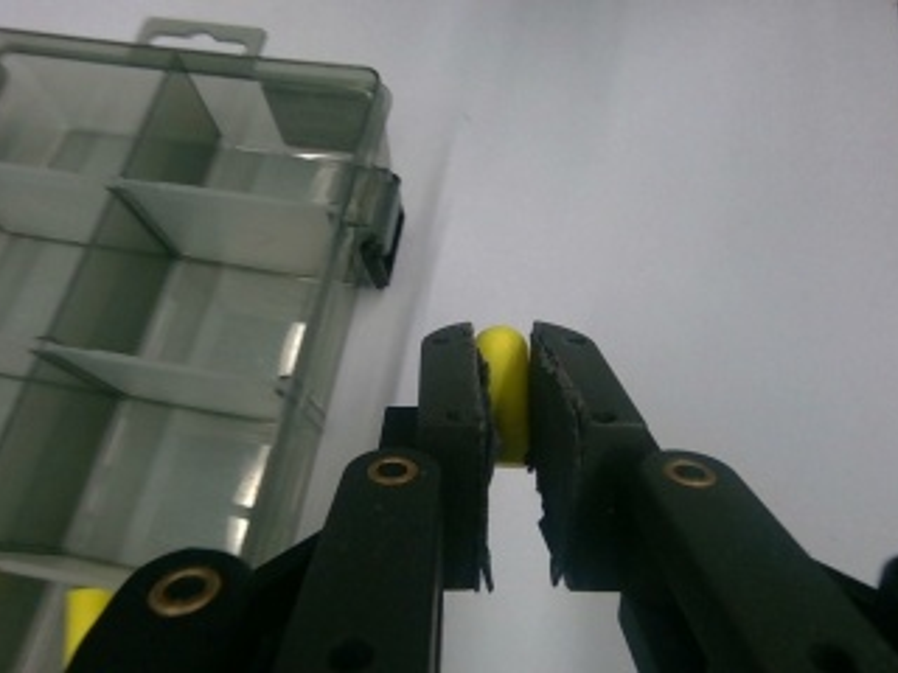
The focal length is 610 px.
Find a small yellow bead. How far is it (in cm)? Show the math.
Position in the image: (500, 382)
Opposite edges: (499, 325), (523, 463)
Span in pixels = √((523 - 499)² + (463 - 325)²) = 140 px
Real span ≈ 2.2 cm
Depth = focal length · real span / span in pixels = 610 · 2.2 / 140 = 9.6 cm
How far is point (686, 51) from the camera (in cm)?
23.2
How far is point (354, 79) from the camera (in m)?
0.178
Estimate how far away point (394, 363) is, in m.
0.188
